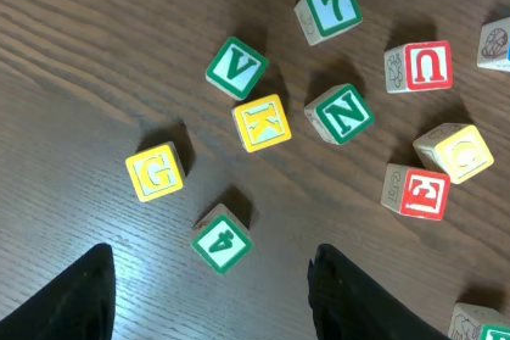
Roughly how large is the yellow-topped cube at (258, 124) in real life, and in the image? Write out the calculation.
Real size ≈ 3.1 cm
Opposite edges: (239, 131), (285, 115)
Apparent size = √((285 − 239)² + (131 − 115)²) = 49 px
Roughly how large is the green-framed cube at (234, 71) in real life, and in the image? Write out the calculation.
Real size ≈ 3.2 cm
Opposite edges: (222, 90), (250, 48)
Apparent size = √((250 − 222)² + (90 − 48)²) = 50 px
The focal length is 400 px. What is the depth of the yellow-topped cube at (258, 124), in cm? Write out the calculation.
Depth = focal length × real size ÷ apparent size = 400 × 3.1 ÷ 49 = 25.3 cm
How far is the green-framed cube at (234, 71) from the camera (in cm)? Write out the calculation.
Depth = focal length × real size ÷ apparent size = 400 × 3.2 ÷ 50 = 25.6 cm
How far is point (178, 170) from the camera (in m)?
0.252
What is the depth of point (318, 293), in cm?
8.9
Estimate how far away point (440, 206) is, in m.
0.254
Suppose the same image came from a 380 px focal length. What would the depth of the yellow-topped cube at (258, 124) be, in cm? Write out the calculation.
Depth = focal length × real size ÷ apparent size = 380 × 3.1 ÷ 49 = 24.0 cm
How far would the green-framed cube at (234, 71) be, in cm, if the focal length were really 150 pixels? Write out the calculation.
Depth = focal length × real size ÷ apparent size = 150 × 3.2 ÷ 50 = 9.6 cm
